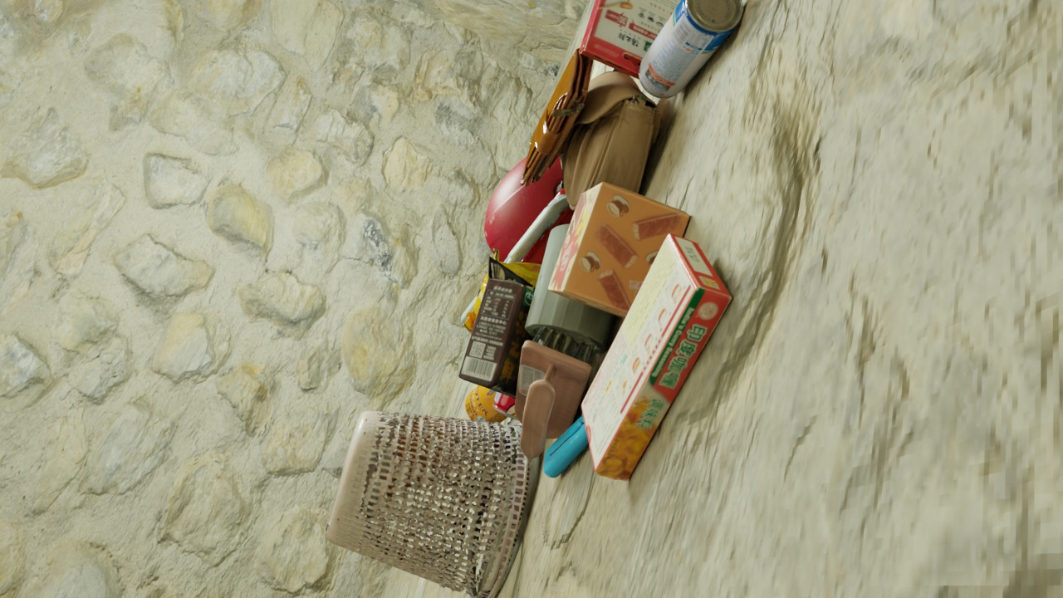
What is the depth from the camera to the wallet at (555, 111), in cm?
84.0
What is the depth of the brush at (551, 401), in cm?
71.4
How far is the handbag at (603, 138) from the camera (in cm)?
86.7
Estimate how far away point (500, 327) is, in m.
0.752
